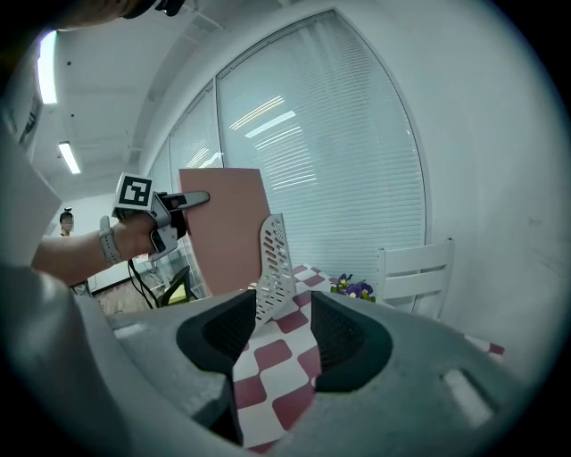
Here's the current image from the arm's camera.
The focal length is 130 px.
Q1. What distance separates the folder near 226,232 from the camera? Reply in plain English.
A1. The depth is 31.3 centimetres.

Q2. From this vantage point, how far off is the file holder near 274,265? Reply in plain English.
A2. About 40.5 centimetres from the camera.

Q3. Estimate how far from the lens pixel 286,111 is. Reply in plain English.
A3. That's 59.3 centimetres.

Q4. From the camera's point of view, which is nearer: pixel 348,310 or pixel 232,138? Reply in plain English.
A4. Pixel 348,310 is closer to the camera.

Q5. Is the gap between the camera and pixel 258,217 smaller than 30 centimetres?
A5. no

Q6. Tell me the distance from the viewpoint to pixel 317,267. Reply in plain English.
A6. The depth is 70.4 centimetres.

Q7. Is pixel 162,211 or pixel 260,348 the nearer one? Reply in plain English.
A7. It looks like pixel 162,211 is nearer.

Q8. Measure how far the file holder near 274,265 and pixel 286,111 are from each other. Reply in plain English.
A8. Around 75.8 centimetres, point to point.

